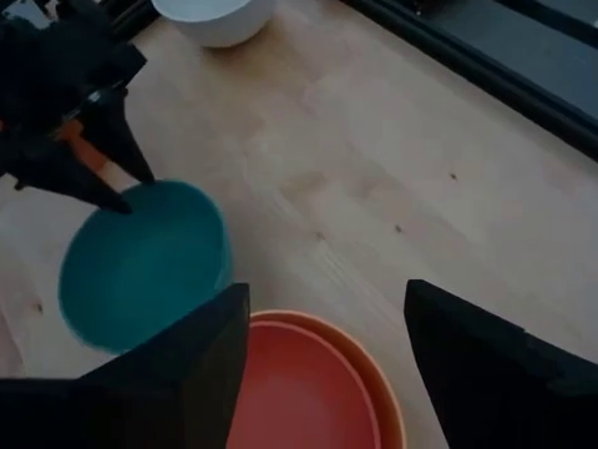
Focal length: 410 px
The lateral shift required before the jaws line up with the teal bowl at <148, 260> is thirteen centimetres to the left.
The forward offset of the teal bowl at <148, 260> from the gripper's fingertips along the gripper's pointing direction is twenty-four centimetres.
